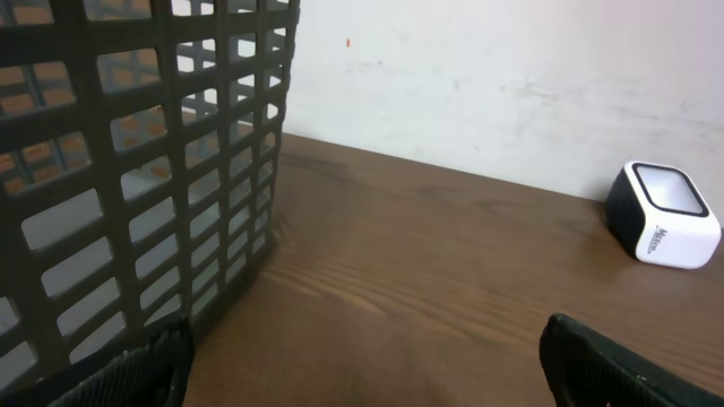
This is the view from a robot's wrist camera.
**What distance along the pointing axis separates the jaws from the grey basket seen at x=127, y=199? Answer in metres.**
Approximately 0.070 metres

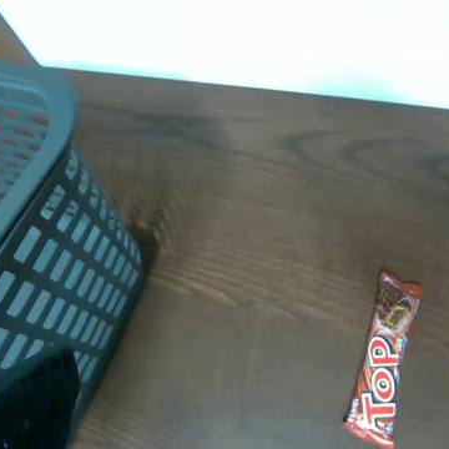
**What distance along the pointing axis separates the jaws from the red Top candy bar? Answer in metres.**
Approximately 0.219 metres

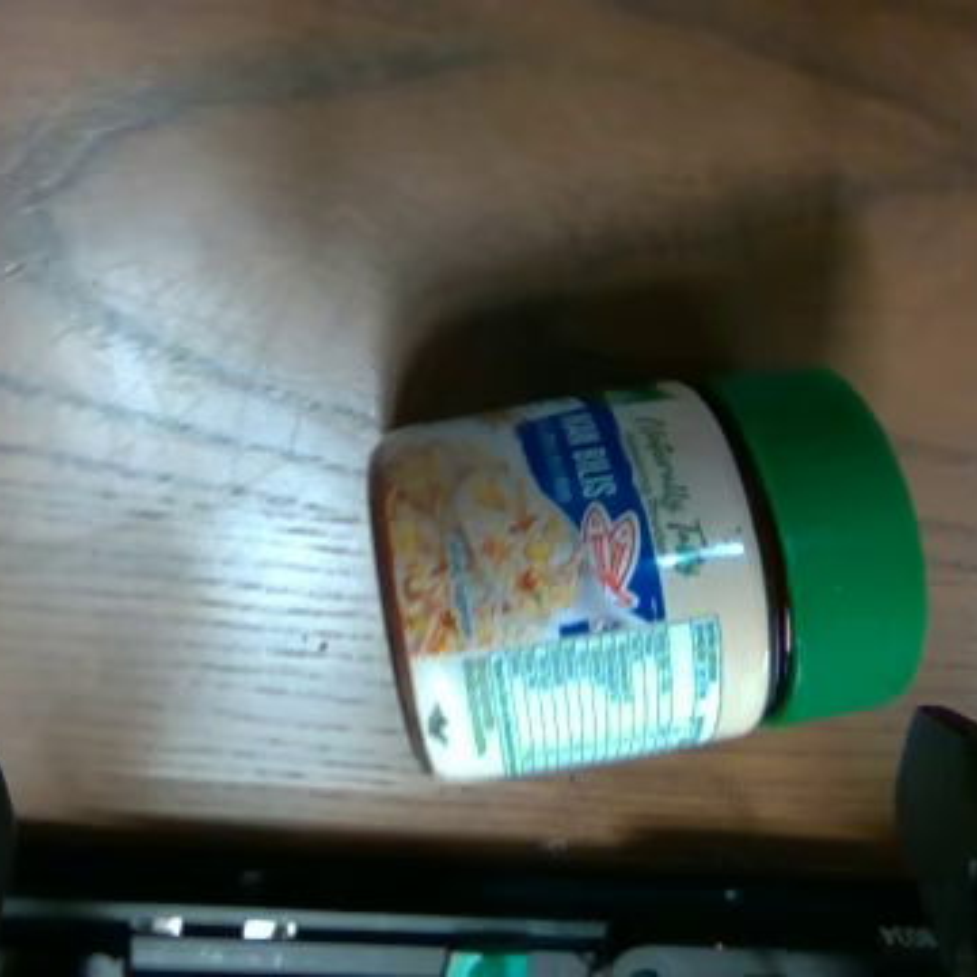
**What distance along the pointing axis separates the jaws from the jar? Answer in metres.**
Approximately 0.048 metres

